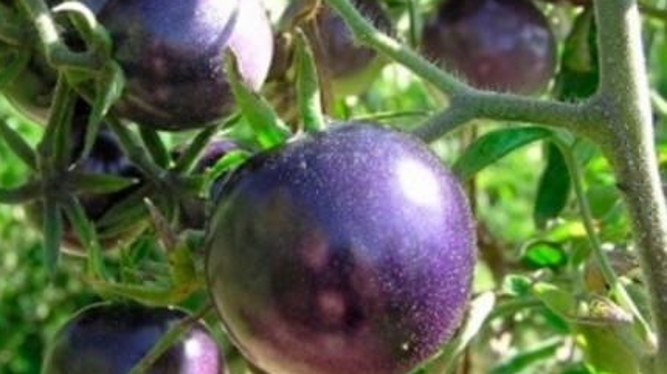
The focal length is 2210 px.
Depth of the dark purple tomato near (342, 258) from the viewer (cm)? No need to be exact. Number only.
30
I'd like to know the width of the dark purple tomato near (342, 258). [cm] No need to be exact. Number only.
4
